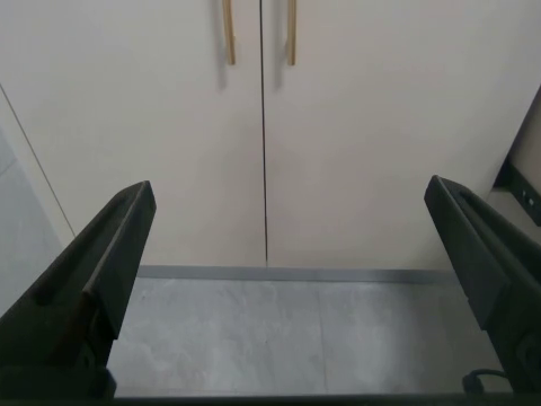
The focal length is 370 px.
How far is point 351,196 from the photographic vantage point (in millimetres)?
694

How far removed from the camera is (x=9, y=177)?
25.01 inches

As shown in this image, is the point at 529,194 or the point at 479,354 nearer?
the point at 529,194

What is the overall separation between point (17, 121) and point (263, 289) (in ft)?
2.105

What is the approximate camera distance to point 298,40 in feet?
1.670

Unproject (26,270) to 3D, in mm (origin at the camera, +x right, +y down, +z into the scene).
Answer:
(-471, 129, 684)

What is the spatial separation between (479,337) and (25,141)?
3.317 feet

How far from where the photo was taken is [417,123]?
0.588 metres

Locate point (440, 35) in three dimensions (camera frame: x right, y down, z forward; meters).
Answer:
(0.232, -0.229, 0.498)

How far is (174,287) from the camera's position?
0.948m

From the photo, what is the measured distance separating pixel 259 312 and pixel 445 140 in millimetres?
559

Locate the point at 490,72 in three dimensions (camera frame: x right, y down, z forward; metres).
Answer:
(0.321, -0.190, 0.530)

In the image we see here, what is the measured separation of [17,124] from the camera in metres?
0.606

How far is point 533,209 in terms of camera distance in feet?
1.931

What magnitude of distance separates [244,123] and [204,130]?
68mm

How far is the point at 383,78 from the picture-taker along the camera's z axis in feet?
1.776

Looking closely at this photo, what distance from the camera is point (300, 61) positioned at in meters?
0.529

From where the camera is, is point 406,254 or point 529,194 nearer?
point 529,194

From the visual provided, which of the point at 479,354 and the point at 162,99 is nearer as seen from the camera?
the point at 162,99

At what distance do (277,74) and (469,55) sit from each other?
0.273 m

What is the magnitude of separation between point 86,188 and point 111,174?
69mm
